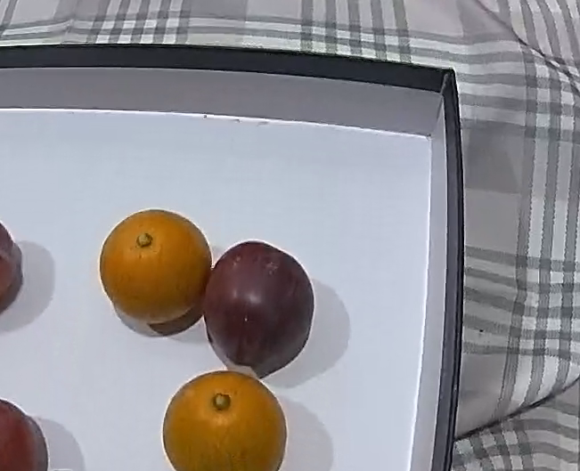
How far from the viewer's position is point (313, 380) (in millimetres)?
234

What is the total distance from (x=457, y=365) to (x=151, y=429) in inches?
4.27

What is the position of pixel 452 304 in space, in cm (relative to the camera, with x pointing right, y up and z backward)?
(5.2, -2.1, -20.9)

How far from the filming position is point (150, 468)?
0.219 m

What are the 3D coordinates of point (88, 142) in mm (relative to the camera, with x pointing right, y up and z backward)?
(-87, 42, -282)

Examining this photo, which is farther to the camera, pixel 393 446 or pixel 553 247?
pixel 553 247

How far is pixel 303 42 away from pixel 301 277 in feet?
0.401

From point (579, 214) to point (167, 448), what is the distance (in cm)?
19.9

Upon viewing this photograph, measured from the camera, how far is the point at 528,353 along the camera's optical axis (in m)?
0.256

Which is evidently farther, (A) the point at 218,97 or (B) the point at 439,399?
(A) the point at 218,97

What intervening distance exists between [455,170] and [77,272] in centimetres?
14.9

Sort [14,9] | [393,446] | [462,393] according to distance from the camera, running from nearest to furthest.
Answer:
[393,446]
[462,393]
[14,9]

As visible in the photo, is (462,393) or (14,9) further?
(14,9)

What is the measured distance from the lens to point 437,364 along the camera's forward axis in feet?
0.707

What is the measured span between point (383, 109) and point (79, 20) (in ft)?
0.515

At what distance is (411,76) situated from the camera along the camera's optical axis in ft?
0.827

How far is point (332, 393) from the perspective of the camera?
23.1 cm

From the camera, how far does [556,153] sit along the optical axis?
277 mm

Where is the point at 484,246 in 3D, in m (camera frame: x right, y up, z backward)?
(0.083, -0.003, -0.276)

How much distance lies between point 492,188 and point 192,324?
141 mm

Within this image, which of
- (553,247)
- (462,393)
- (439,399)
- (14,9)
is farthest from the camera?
(14,9)

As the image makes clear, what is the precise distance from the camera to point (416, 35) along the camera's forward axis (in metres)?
0.297

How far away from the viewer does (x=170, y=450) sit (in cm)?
19.9
